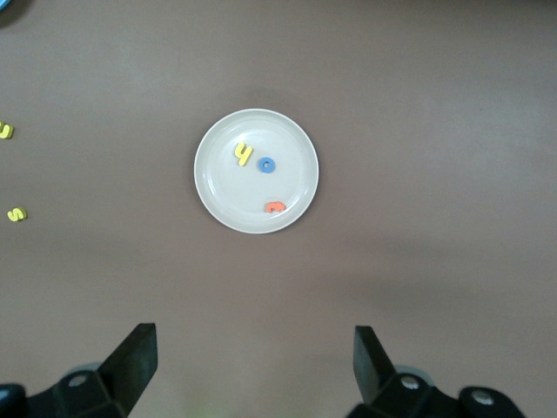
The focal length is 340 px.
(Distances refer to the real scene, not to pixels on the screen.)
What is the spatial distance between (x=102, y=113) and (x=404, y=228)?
53.8cm

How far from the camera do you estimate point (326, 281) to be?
0.599 metres

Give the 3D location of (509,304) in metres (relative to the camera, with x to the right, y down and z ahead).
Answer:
(0.418, 0.172, 0.609)

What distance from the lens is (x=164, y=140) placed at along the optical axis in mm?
550

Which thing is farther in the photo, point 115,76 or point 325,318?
point 325,318

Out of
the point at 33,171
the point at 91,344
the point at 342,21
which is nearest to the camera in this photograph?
the point at 342,21

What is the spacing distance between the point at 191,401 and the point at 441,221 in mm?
577

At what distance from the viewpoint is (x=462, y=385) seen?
0.640 meters

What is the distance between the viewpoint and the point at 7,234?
580 mm

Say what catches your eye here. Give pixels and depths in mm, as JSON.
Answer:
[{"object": "beige plate", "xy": [251, 131], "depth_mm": 542}]

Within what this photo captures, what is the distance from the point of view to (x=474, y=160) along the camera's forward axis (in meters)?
0.559

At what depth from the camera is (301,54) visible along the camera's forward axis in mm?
525

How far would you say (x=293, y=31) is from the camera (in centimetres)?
51.8

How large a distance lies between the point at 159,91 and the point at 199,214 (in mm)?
208

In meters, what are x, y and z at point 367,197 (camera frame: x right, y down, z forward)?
(0.147, -0.022, 0.570)

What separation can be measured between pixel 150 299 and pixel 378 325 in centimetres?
41.8

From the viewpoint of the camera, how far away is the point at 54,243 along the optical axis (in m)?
0.583

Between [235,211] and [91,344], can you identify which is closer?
[235,211]
